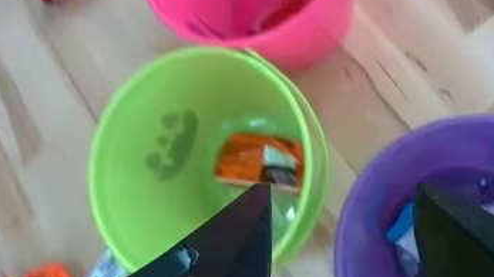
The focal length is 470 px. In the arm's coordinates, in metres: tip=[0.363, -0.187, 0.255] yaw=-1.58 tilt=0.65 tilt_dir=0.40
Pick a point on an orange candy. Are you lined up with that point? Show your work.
Orange candy: pixel (256, 161)
Where the gripper would land if lowered vertically: (424, 229)
Offset right in the image ≈ -0.121 m
Offset up in the image ≈ 0.052 m
Image right, in the arm's axes = (cos(yaw), sin(yaw)) = (cos(-1.58), sin(-1.58)) = (-0.009, -1.000)
Image up, in the arm's axes = (-sin(yaw), cos(yaw)) = (1.000, -0.009)
Move = offset right × image right + offset up × image up = -0.121 × (-0.009, -1.000) + 0.052 × (1.000, -0.009) = (0.053, 0.121) m
Target = tip + move = (0.363, -0.187) + (0.053, 0.121) = (0.416, -0.066) m
Distance to move = √(0.053² + 0.121²) = 0.132 m
Lined up (within 0.02 m)? 0.132 ≥ 0.02, so no
